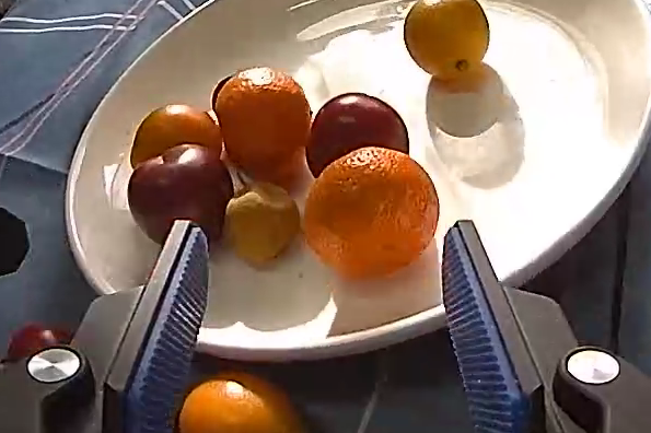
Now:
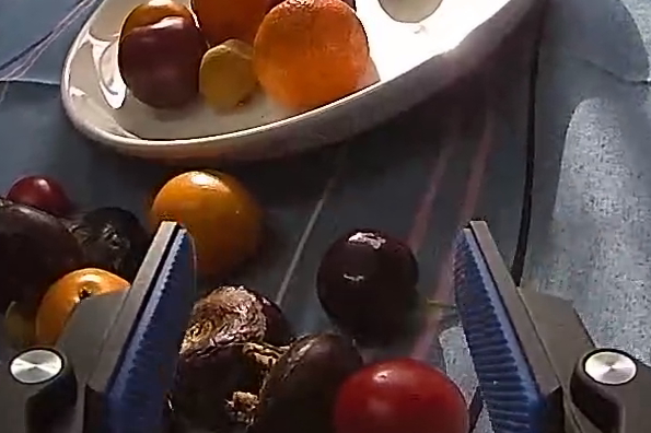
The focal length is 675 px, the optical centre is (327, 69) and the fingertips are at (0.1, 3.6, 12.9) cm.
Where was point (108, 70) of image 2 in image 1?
[118, 197]
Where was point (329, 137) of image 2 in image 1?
[387, 345]
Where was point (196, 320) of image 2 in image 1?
out of view
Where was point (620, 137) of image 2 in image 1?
out of view
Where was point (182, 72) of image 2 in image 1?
[204, 211]
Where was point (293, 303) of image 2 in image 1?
out of view
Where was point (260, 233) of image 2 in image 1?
out of view
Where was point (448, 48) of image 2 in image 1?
[533, 255]
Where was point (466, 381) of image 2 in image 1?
out of view
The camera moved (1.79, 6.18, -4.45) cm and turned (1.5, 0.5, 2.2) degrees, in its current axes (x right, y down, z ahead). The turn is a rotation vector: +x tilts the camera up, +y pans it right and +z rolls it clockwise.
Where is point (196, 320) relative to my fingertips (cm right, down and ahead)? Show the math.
Same point in image 1: out of view, so can't triangulate
Depth ≈ 18.3 cm
Right of the camera ≈ -3.8 cm
Down from the camera ≈ 7.3 cm
From the fingertips = (right, down, depth) − fingertips = (-3.8, 7.3, 18.3) − (0.1, 3.6, 12.9) = (-3.9, 3.7, 5.4) cm
Is that point where the fingertips would close? no
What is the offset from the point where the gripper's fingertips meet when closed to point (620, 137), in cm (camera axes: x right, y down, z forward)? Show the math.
Same point in image 1: out of view, so can't triangulate
Depth ≈ 19.3 cm
Right of the camera ≈ 9.0 cm
Down from the camera ≈ 2.1 cm
From the fingertips = (right, down, depth) − fingertips = (9.0, 2.1, 19.3) − (0.1, 3.6, 12.9) = (8.9, -1.5, 6.4) cm
Is that point where the fingertips would close? no
